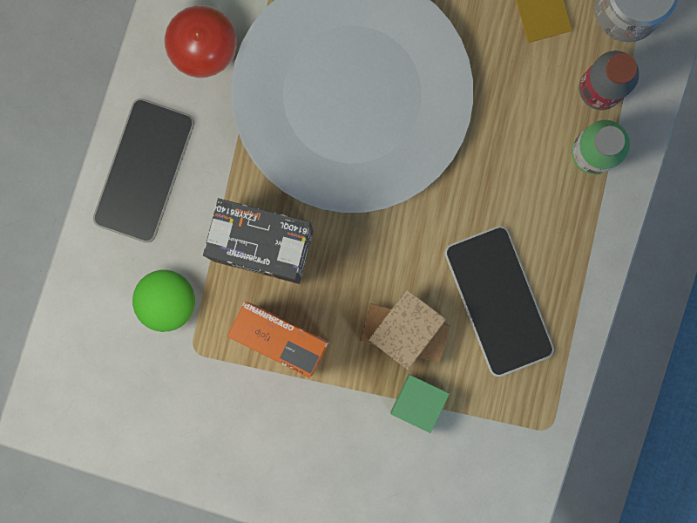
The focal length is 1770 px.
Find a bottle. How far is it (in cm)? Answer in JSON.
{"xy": [600, 147], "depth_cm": 181.5}
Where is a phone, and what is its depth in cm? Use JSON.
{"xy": [499, 301], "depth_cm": 191.4}
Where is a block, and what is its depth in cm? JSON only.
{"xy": [419, 404], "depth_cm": 187.1}
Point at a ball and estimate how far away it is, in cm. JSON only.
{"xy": [163, 301], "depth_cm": 185.6}
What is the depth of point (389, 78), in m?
1.93
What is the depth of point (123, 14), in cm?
266.7
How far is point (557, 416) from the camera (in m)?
1.92
